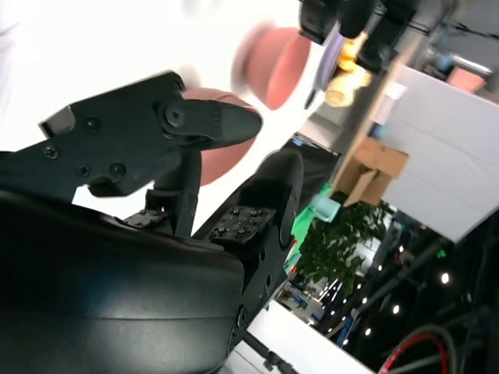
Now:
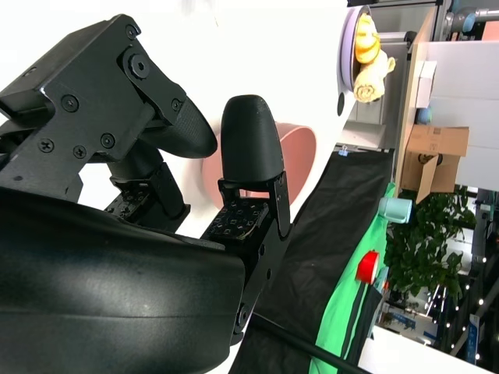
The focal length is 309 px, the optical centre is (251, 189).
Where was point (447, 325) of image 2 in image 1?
[332, 312]
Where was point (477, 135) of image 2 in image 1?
[414, 164]
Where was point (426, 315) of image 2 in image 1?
[318, 300]
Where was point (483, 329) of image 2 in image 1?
[357, 322]
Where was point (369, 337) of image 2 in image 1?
[264, 308]
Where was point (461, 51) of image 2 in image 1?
[429, 86]
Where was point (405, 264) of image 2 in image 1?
[317, 255]
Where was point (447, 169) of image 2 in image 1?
[379, 185]
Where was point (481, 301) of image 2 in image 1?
[365, 300]
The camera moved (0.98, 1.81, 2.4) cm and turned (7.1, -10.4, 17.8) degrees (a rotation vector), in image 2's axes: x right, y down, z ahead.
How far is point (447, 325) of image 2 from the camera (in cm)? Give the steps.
Same point in image 1: (332, 312)
Lens distortion: small
Corrected for the turn = (332, 312) rotated by (-7.1, 10.4, -17.8) degrees = (448, 326)
Shift in x = 448 - 447 = 1 px, too small to triangulate
Depth ≈ 381.1 cm
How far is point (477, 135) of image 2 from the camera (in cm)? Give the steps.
Same point in image 1: (414, 164)
Lens distortion: small
Corrected for the turn = (414, 164) rotated by (-7.1, 10.4, -17.8) degrees = (479, 138)
Shift in y = 138 - 135 = 3 px, too small to triangulate
Depth ≈ 187.8 cm
